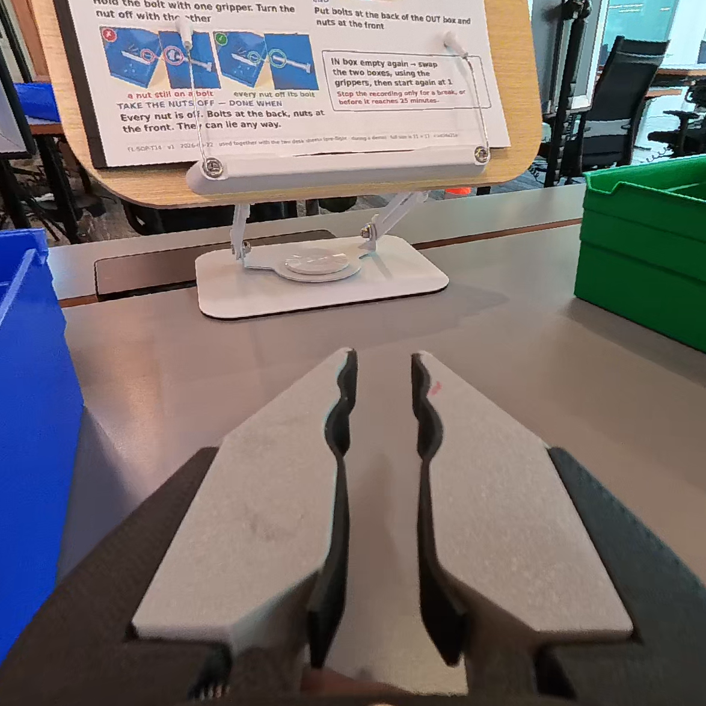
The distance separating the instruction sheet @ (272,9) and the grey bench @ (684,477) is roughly thirty-eight centimetres.
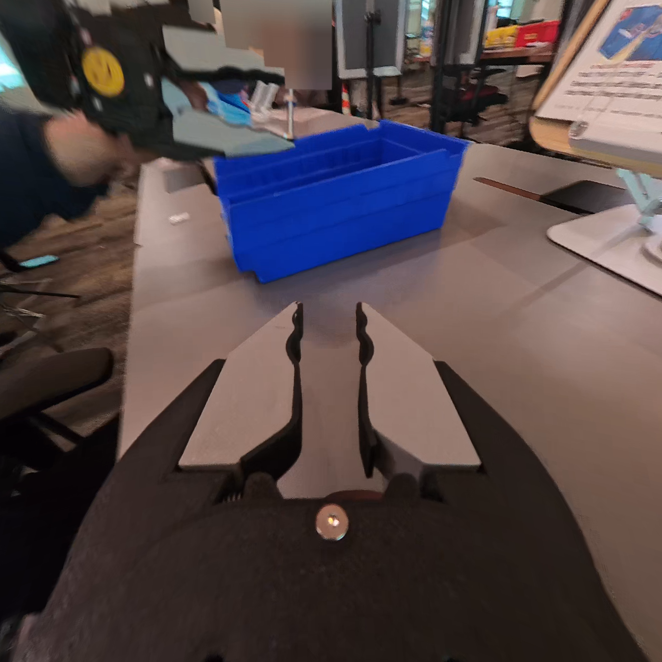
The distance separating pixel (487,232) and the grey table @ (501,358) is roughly twenty-two centimetres.
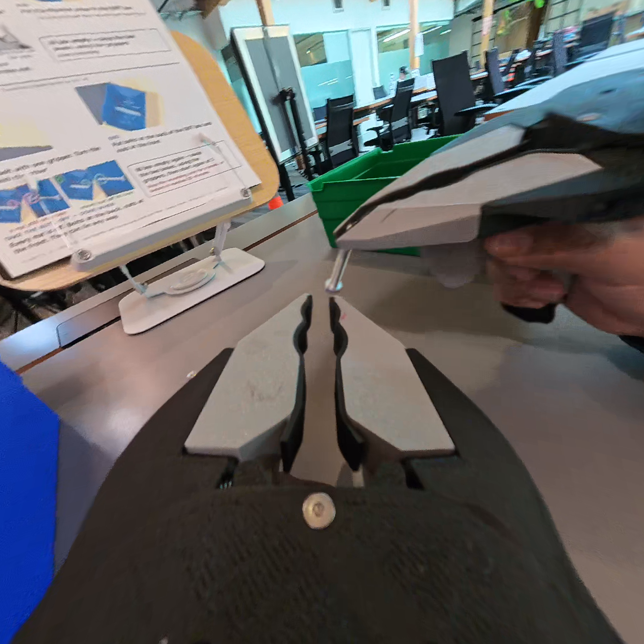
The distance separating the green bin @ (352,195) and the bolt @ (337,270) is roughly twenty-five centimetres.
